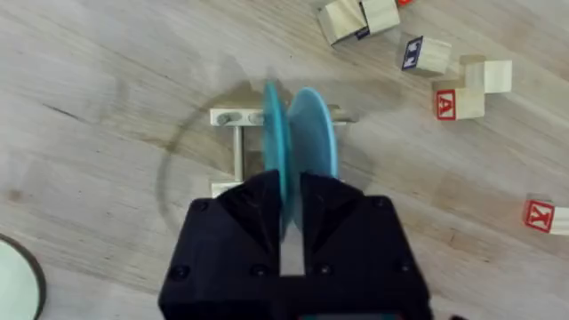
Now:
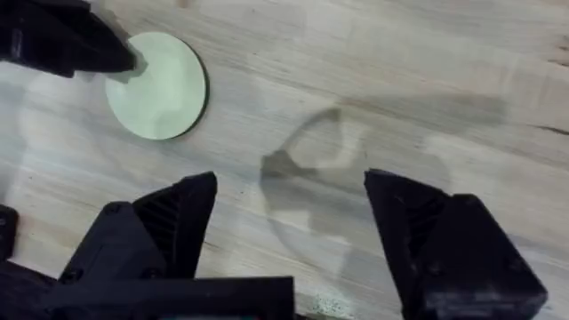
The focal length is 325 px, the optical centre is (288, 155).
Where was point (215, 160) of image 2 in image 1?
out of view
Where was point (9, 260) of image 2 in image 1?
out of view
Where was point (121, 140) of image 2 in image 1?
out of view
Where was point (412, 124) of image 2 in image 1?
out of view
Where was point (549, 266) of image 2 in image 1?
out of view
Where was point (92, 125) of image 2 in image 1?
out of view
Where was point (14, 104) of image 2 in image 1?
out of view
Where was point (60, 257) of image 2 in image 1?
out of view
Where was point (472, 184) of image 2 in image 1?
out of view
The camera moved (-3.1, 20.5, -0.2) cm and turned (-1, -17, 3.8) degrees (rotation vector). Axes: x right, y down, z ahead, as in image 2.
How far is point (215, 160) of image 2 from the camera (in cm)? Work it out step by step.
In image 1: out of view, so can't triangulate
Depth by eye ≈ 36.3 cm
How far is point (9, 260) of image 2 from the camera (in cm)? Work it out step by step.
In image 1: out of view, so can't triangulate
Depth by eye ≈ 41.6 cm
